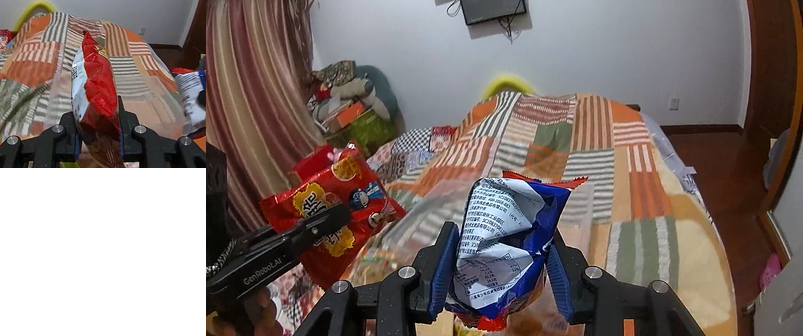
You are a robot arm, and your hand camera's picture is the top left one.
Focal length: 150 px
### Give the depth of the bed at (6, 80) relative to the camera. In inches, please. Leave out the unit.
13.0

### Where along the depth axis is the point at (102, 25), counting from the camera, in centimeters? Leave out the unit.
80.1

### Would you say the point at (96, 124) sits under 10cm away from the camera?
Yes.

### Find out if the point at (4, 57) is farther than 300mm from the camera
Yes.

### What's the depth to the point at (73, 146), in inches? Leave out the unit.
3.1

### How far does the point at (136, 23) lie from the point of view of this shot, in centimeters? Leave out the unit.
176.2

